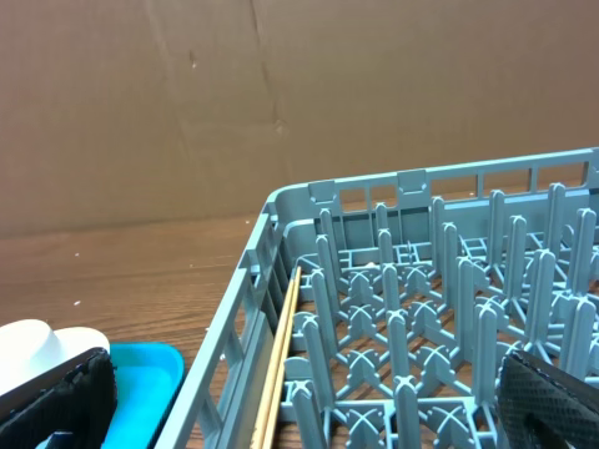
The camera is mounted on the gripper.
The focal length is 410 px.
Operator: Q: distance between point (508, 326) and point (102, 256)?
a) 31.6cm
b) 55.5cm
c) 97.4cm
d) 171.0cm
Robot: b
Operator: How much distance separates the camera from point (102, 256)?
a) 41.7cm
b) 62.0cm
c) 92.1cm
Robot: b
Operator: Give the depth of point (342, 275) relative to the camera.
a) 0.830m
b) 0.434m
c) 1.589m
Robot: b
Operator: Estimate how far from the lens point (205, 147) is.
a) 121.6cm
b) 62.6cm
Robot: b
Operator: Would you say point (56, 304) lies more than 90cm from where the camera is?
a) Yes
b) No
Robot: b
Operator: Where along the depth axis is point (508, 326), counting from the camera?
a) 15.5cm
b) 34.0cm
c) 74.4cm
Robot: b
